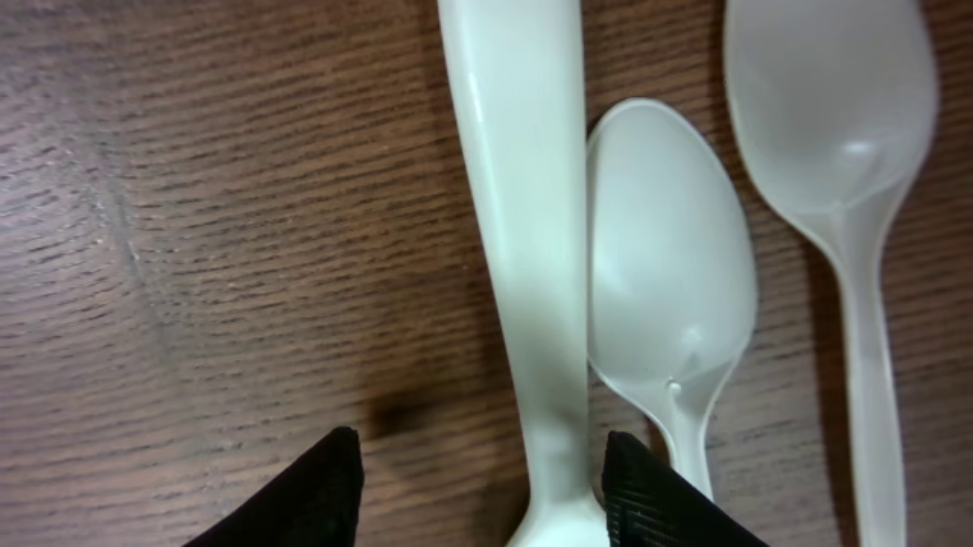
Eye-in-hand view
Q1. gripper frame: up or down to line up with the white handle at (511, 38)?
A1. up

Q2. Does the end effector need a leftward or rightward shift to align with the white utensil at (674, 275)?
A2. right

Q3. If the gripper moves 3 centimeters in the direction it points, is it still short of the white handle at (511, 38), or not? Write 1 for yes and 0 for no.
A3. 0

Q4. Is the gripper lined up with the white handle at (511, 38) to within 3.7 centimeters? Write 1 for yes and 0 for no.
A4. 0

